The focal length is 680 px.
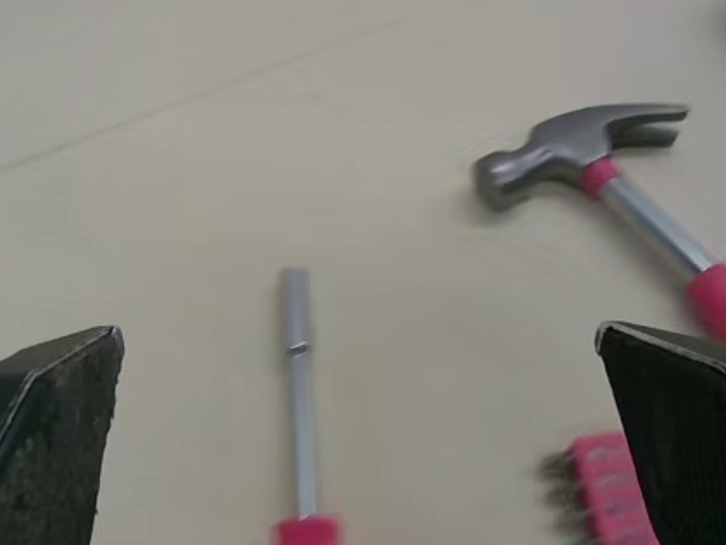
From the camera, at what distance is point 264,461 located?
0.190 meters

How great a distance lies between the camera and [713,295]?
195 millimetres

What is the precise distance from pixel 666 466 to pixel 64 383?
73mm

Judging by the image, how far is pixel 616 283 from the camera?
21.0 centimetres

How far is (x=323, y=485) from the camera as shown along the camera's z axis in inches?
7.21

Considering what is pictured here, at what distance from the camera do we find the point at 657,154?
0.776 feet

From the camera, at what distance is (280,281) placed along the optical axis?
0.235 meters

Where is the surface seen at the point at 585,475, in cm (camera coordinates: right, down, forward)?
(5.6, 5.1, 16.7)

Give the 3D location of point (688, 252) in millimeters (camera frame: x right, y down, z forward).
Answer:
(98, -6, 207)

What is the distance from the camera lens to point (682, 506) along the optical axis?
7.9 cm

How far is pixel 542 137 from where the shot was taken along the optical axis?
0.240m

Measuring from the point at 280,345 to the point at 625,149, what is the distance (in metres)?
0.138

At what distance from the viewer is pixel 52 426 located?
71 millimetres

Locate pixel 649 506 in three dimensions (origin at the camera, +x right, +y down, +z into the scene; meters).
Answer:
(0.038, 0.031, 0.088)

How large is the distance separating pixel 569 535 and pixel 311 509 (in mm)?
67
